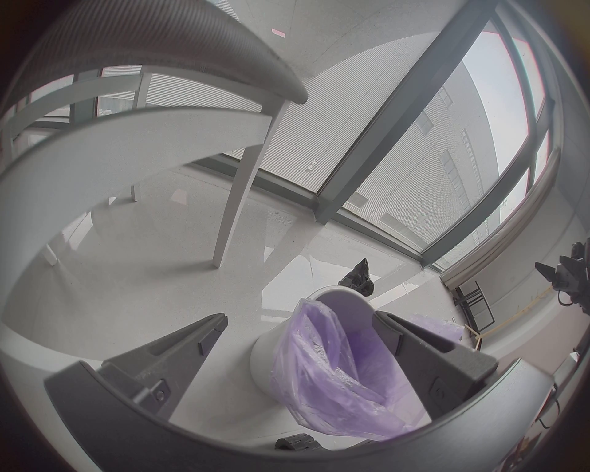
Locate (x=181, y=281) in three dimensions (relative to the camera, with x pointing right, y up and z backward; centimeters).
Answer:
(-27.3, -10.9, -32.2)

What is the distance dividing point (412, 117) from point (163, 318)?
3.194 ft

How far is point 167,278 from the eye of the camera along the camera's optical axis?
0.307 m

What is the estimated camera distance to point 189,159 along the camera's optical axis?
9.5 cm

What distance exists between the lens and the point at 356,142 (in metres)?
0.632

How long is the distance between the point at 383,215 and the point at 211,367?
1137 mm

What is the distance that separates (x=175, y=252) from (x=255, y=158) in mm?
329

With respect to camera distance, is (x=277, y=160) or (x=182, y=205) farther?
(x=277, y=160)

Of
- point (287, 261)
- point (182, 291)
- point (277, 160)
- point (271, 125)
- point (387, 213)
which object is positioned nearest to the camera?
point (271, 125)

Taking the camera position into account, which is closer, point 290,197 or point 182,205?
point 182,205

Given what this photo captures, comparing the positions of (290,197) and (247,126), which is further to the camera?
(290,197)

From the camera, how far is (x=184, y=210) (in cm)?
43.6

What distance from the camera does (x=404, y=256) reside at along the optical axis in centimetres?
123.1

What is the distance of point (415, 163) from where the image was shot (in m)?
0.715

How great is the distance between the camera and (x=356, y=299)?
0.869ft

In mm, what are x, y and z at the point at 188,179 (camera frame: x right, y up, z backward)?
(-408, 216, -514)

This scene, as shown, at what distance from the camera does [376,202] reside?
2.977ft

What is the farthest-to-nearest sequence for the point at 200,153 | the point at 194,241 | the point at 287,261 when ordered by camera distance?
the point at 287,261 → the point at 194,241 → the point at 200,153

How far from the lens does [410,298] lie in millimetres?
857

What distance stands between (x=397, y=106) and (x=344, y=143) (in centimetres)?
28.5

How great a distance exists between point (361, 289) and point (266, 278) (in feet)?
0.968

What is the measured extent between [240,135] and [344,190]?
1.965 ft

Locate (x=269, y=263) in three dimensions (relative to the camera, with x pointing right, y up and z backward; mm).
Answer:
(-81, -84, -493)
